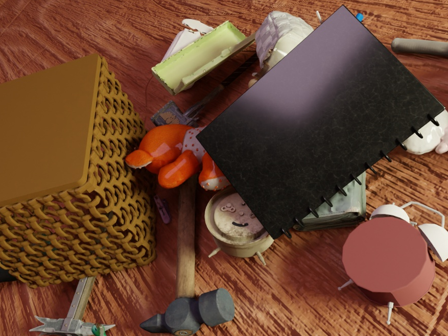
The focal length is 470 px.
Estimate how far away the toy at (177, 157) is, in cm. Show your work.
Edge pixels: (125, 161), (216, 164)
Actual size ≈ 13.3 cm
Size in the image = √((216 - 125)² + (164 - 161)²) = 91 px
Depth = focal length × actual size / size in the image = 470 × 13.3 / 91 = 68.7 cm
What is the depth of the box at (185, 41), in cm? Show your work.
Edge pixels: (160, 62), (213, 27)
Actual size ≈ 12.5 cm
Size in the image = √((213 - 160)² + (62 - 27)²) = 64 px
Depth = focal length × actual size / size in the image = 470 × 12.5 / 64 = 91.8 cm
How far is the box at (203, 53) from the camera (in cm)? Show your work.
Edge pixels: (167, 90), (254, 33)
Actual size ≈ 18.7 cm
Size in the image = √((254 - 167)² + (90 - 33)²) = 104 px
Depth = focal length × actual size / size in the image = 470 × 18.7 / 104 = 84.5 cm
